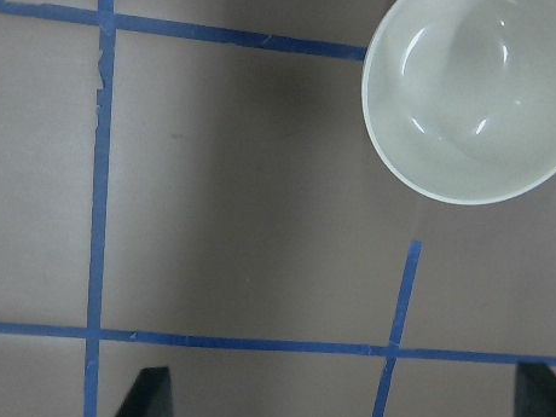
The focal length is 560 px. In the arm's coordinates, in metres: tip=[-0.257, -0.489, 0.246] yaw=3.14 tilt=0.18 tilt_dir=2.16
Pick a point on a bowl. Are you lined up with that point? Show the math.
Bowl: at (484, 70)
Going straight down, the gripper lands at: (278, 163)
Gap right in the picture ≈ 0.148 m
Gap up in the picture ≈ 0.062 m
Picture right, in the arm's axes = (cos(yaw), sin(yaw)) = (cos(3.14), sin(3.14)) = (-1.000, 0.002)
Picture up, in the arm's axes = (-sin(yaw), cos(yaw)) = (-0.002, -1.000)
Move = gap right × picture right + gap up × picture up = 0.148 × (-1.000, 0.002) + 0.062 × (-0.002, -1.000) = (-0.148, -0.062) m
New position = tip + move = (-0.257, -0.489) + (-0.148, -0.062) = (-0.405, -0.551) m
Distance to move = √((-0.148)² + (-0.062)²) = 0.160 m
Lined up (within 0.02 m)? 0.160 ≥ 0.02, so no
